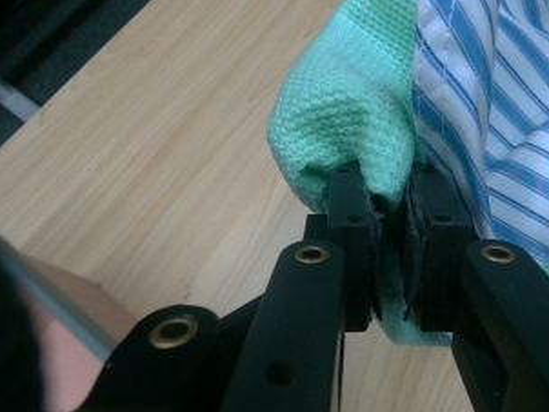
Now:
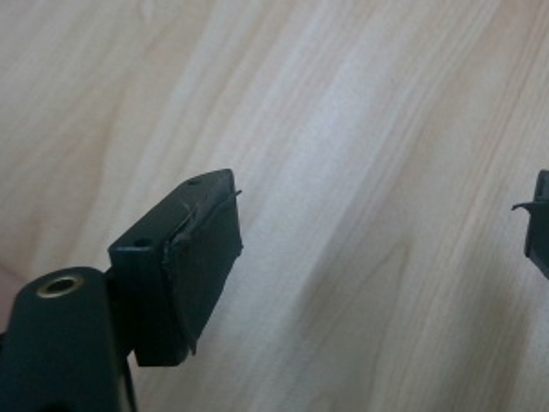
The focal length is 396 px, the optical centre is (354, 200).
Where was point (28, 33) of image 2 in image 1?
[266, 237]
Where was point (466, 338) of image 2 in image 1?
out of view
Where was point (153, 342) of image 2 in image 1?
on the gripper
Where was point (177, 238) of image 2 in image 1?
on the gripper
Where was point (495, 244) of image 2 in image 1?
out of view
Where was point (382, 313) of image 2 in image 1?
out of view
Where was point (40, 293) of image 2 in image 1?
on the gripper
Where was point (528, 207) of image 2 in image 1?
on the gripper
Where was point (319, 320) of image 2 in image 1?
out of view
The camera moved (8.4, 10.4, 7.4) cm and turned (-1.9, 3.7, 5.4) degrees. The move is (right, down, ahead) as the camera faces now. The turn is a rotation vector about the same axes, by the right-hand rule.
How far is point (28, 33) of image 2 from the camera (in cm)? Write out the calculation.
Match in image 1: (266, 237)
Lens distortion: small
Without the rotation = (266, 237) rotated by (1.9, -3.7, -5.4) degrees = (242, 234)
Disparity in x = 242 - 28 = 214 px
Pixels from centre = 242 - 354 = -112 px
Depth = (focal length · move right - pixels from centre · move ahead) / disparity = (396 · 8.4 - (-112) · 7.4) / 214 = (3326.4 - (-828.8)) / 214 = 4155.2 / 214 = 19.4 cm
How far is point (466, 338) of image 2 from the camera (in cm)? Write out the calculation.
Match in image 1: out of view, so can't triangulate
Depth by eye ≈ 11.3 cm
